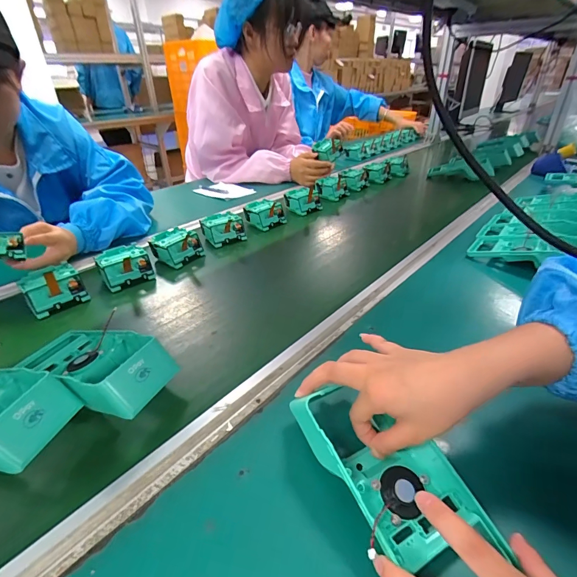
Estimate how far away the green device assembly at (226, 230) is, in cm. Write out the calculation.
Endpoints: (203, 234), (243, 223)
True span ≈ 8.7 cm
Span in pixels = √((243 − 203)² + (234 − 223)²) = 41 px
Focal length ≈ 350 px
Distance = focal length × true span / span in pixels = 350 × 8.7 / 41 = 74.3 cm
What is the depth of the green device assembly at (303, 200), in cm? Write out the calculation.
Endpoints: (284, 200), (320, 200)
True span ≈ 8.7 cm
Span in pixels = 320 − 284 = 36 px
Distance = focal length × true span / span in pixels = 350 × 8.7 / 36 = 84.6 cm
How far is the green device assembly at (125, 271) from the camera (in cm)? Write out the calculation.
Endpoints: (100, 274), (150, 258)
True span ≈ 8.8 cm
Span in pixels = √((150 − 100)² + (274 − 258)²) = 52 px
Distance = focal length × true span / span in pixels = 350 × 8.8 / 52 = 59.2 cm
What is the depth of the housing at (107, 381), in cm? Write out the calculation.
Endpoints: (16, 366), (179, 366)
True span ≈ 18.1 cm
Span in pixels = 179 − 16 = 163 px
Distance = focal length × true span / span in pixels = 350 × 18.1 / 163 = 38.9 cm
